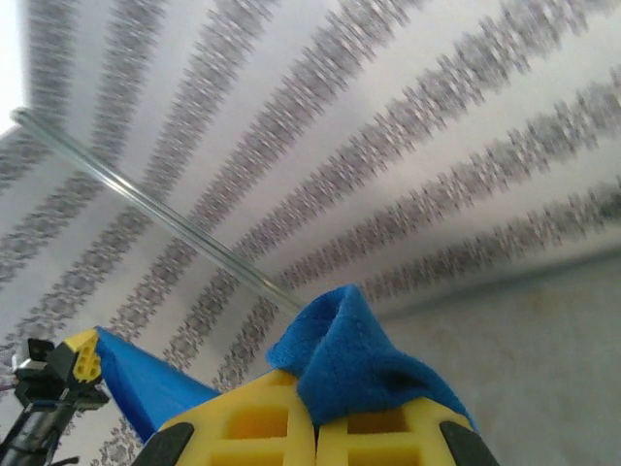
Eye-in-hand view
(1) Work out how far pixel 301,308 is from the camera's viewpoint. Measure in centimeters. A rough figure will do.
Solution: approx. 106 centimeters
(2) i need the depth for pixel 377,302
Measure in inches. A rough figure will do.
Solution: approx. 36 inches
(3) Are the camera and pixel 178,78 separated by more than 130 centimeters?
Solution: no
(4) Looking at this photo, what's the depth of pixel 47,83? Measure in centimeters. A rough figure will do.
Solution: approx. 77 centimeters
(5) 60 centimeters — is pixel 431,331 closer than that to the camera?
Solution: no
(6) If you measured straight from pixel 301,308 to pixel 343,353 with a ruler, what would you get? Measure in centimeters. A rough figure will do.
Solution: approx. 101 centimeters
